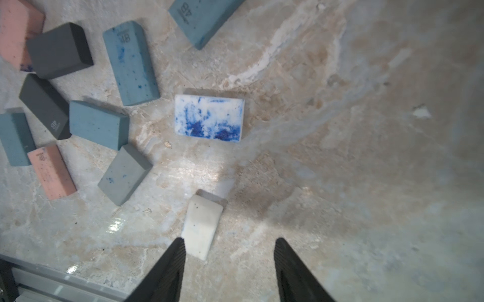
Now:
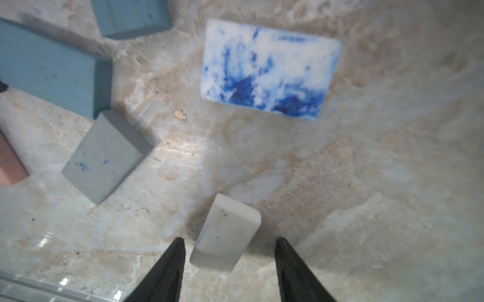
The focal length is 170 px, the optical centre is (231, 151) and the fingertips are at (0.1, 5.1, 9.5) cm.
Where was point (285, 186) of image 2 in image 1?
[236, 186]
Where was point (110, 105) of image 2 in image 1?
[127, 141]
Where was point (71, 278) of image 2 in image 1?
[97, 272]
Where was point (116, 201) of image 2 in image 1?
[130, 205]
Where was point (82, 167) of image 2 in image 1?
[110, 180]
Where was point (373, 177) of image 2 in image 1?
[290, 176]
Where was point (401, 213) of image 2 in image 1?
[317, 201]
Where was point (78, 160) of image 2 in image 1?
[107, 176]
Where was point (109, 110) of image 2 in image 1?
[127, 144]
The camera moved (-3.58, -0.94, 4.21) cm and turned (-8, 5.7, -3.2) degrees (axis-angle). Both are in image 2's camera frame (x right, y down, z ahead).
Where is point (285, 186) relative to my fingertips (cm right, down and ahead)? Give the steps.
In image 1: (236, 186)
Lens distortion: small
With the camera's turn undone = (236, 186) rotated by (8, -5.7, 3.2) degrees = (218, 162)
Shift in x = 218 - 285 = -67 px
Pixels from centre = 218 - 231 = -13 px
Depth = (focal length × move right - pixels from centre × move ahead) / shift = (170 × (-3.58) - (-13) × 4.21) / (-67) = (-608.6 - (-54.73)) / (-67) = -553.87 / (-67) = 8.3 cm
Right of the camera = (x - centre x) × depth / focal length = (285 - 231) × 8.3 / 170 = 2.6 cm
Down from the camera = (y - centre y) × depth / focal length = (186 - 151) × 8.3 / 170 = 1.7 cm
Offset = (right, down, depth) - fingertips = (2.6, 1.7, 8.3) - (0.1, 5.1, 9.5) = (2.5, -3.4, -1.2) cm
Between the fingers? no
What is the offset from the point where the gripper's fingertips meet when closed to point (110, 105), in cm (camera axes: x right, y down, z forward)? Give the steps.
In image 1: (127, 141)
Lens distortion: small
With the camera's turn undone = (127, 141) rotated by (8, -5.7, 3.2) degrees = (101, 108)
Shift in x = 101 - 110 = -9 px, too small to triangulate
Estimated depth ≈ 8.1 cm
Right of the camera = (x - centre x) × depth / focal length = (110 - 231) × 8.1 / 170 = -5.8 cm
Down from the camera = (y - centre y) × depth / focal length = (105 - 151) × 8.1 / 170 = -2.2 cm
Offset = (right, down, depth) - fingertips = (-5.8, -2.2, 8.1) - (0.1, 5.1, 9.5) = (-5.9, -7.3, -1.4) cm
Between the fingers? no
